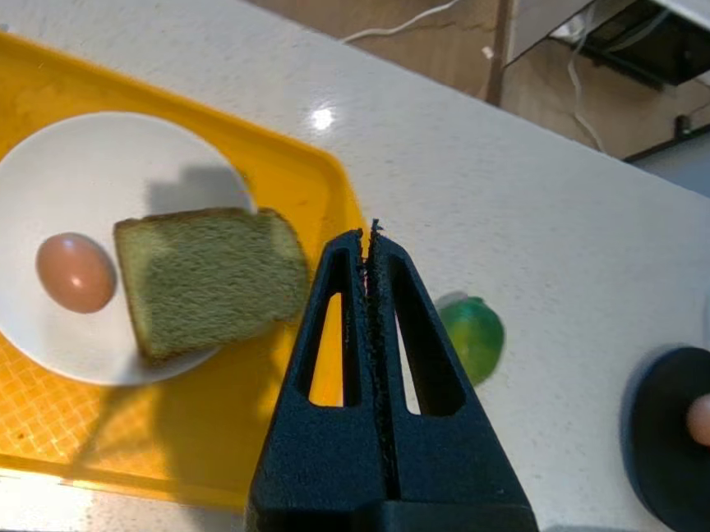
Would the pale green bread be narrow enough to fit between fingers spread 6 cm apart?
(A) Yes
(B) No
(B)
which way must the white plate located at (114, 166) travel sideways to end up centred in the photo?
(A) left
(B) right
(B)
In camera terms, the target is the pale green bread located at (213, 262): what left/right, up/down and forward/back move should the white plate located at (114, 166) make to get there?
(A) left: 7.5 cm / up: 7.2 cm / back: 0.7 cm
(B) left: 7.5 cm / down: 7.2 cm / back: 0.7 cm
(C) right: 7.5 cm / down: 7.2 cm / back: 0.7 cm
(D) right: 7.5 cm / up: 7.2 cm / back: 0.7 cm
(C)
